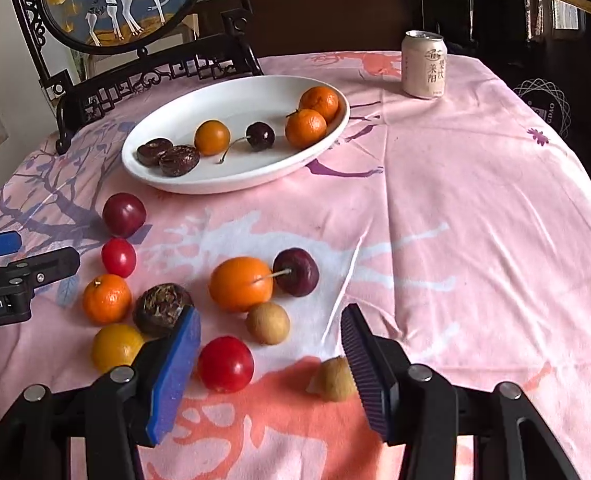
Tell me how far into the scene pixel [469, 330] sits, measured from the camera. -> 170 millimetres.
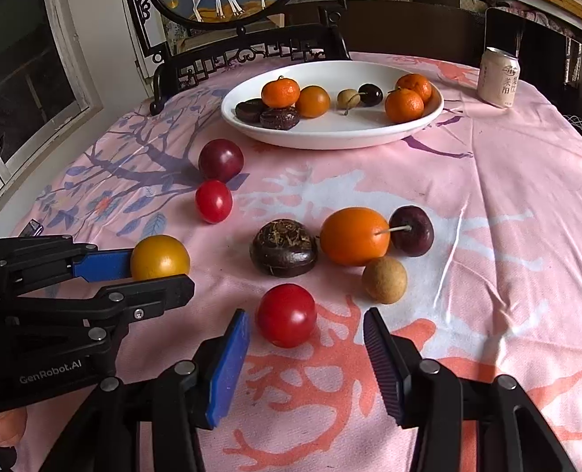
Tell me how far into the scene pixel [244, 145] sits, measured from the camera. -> 277 millimetres.
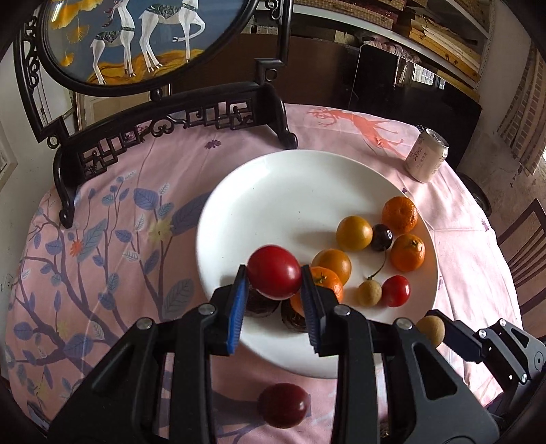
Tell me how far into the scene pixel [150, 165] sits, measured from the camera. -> 272 millimetres.
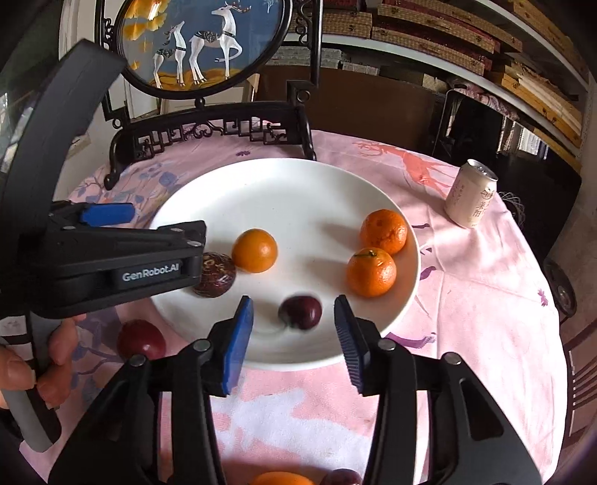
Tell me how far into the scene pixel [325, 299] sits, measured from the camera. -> 184 millimetres.
